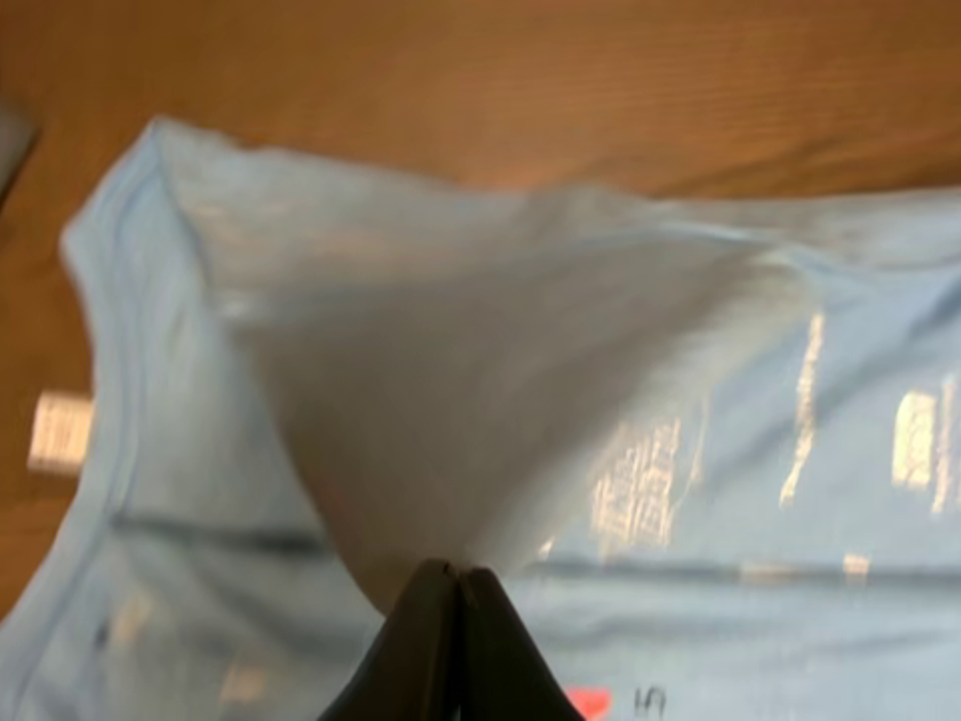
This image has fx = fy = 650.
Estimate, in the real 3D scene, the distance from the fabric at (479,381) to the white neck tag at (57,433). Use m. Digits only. 0.18
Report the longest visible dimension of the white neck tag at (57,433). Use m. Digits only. 0.04
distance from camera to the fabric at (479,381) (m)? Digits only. 0.28
